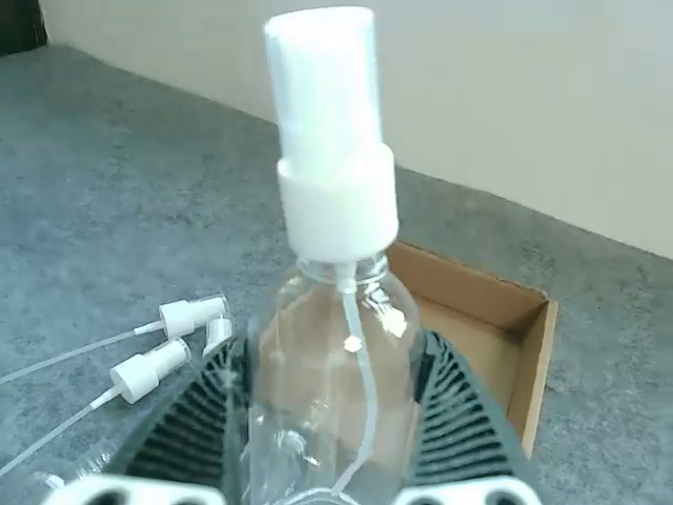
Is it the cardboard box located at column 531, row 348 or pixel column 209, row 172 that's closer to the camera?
cardboard box located at column 531, row 348
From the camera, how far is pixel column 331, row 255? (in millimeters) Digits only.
92
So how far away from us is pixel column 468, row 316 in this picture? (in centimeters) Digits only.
34.4
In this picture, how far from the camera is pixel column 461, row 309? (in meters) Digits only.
0.344
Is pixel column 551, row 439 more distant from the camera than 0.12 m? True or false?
True.
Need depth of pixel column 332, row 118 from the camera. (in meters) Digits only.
0.080
